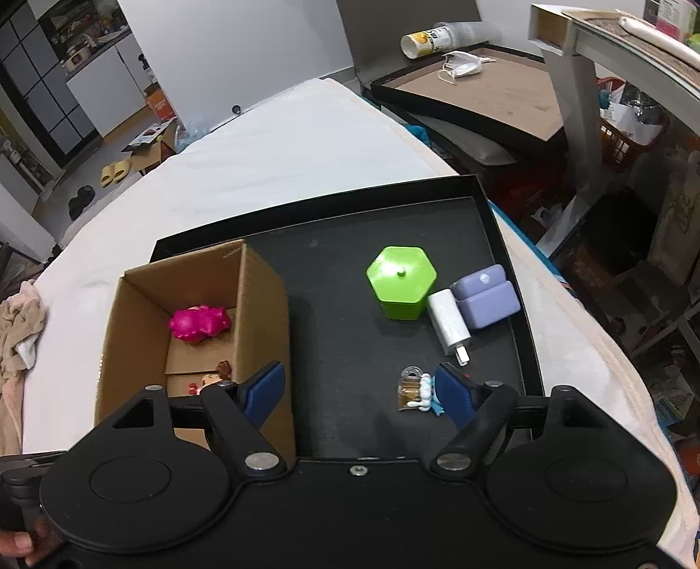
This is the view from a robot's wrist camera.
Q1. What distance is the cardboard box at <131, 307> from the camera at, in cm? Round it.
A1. That's 27 cm.

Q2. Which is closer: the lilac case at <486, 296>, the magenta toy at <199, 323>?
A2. The lilac case.

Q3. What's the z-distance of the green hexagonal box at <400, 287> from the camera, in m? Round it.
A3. About 0.26 m from the camera.

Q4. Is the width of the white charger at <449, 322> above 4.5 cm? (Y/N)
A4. N

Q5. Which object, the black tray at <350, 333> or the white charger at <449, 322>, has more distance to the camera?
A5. I'd go with the black tray.

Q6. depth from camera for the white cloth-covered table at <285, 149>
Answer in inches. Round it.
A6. About 18 in from the camera.

